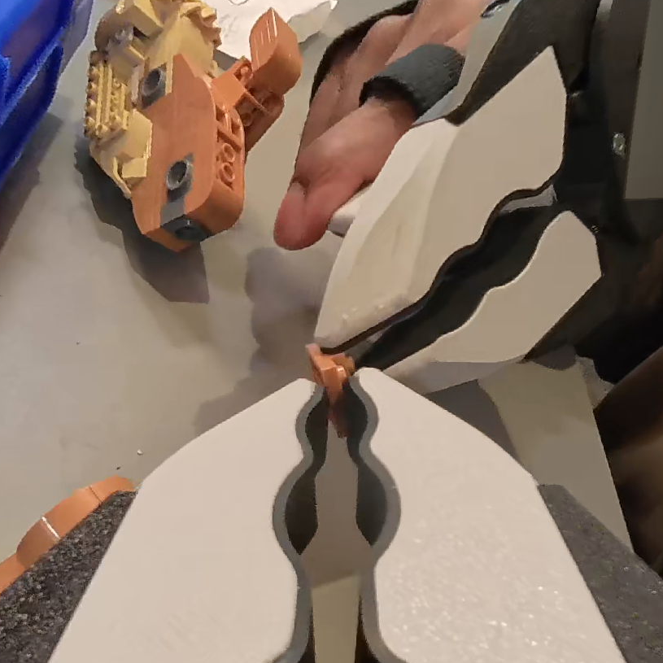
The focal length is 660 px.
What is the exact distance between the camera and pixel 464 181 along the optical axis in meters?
0.154

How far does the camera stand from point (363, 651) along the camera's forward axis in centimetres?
7.1

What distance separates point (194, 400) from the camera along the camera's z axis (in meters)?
0.223

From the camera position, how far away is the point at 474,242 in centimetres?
15.9

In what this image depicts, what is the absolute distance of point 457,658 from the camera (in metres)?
0.066

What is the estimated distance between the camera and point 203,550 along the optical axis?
0.081m

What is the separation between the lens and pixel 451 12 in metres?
0.212

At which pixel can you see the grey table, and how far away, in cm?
(32, 411), 19.0 cm
